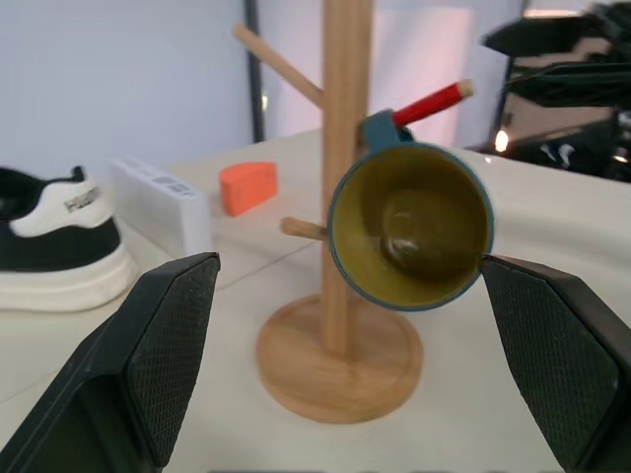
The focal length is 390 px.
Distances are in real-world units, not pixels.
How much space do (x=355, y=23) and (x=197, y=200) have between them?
0.243 metres

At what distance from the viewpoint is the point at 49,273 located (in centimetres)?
31.8

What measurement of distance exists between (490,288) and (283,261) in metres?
0.326

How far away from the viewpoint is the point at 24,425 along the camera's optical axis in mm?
53

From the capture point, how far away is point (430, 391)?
0.269 meters

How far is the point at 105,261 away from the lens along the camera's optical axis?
33.8 centimetres

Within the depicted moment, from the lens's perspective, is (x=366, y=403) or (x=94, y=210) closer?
(x=366, y=403)

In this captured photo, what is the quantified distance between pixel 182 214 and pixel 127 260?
6.7 centimetres

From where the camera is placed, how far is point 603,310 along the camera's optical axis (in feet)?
0.222

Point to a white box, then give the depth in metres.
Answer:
(162, 202), 0.396 metres

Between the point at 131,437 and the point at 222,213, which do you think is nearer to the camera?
the point at 131,437

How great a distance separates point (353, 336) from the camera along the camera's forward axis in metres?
0.280

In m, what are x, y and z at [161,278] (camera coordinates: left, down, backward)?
(0.030, 0.008, -0.075)

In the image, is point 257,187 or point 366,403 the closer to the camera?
point 366,403

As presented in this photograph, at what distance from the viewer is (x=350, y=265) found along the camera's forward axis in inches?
7.66

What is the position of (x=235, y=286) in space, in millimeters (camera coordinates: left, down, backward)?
(77, 47, -374)

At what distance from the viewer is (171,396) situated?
71mm
